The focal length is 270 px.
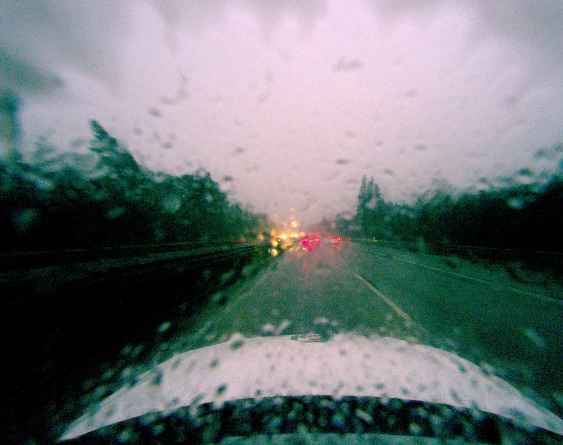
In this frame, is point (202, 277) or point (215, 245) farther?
point (215, 245)

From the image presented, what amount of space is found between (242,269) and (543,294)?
928 cm

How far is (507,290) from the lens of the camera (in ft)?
22.5

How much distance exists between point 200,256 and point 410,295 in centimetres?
733

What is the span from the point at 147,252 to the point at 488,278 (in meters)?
10.2

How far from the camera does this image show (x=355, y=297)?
6224mm

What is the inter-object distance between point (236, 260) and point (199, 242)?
4.64 m

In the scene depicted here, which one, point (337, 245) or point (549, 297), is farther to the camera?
point (337, 245)

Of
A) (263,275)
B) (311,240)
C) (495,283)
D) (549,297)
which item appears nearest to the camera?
(549,297)

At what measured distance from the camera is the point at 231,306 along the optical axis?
5.94m

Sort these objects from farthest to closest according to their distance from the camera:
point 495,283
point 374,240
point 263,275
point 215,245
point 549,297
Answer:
1. point 374,240
2. point 215,245
3. point 263,275
4. point 495,283
5. point 549,297

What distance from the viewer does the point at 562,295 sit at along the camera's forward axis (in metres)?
5.55

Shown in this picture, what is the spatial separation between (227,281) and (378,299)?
15.9 feet

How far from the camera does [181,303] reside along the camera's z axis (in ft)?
19.0

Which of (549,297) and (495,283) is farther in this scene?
(495,283)

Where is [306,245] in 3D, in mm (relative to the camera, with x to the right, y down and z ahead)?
(2572, 2337, 26946)

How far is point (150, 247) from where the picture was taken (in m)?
6.84

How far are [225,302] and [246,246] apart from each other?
1090 cm

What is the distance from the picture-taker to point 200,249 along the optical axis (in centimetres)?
1044

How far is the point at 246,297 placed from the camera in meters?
6.92

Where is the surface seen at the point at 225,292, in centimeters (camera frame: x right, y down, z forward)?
(-154, 194, 760)

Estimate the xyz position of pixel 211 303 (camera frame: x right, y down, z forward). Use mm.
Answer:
(-1591, 1835, 6251)

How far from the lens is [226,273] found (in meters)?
9.78
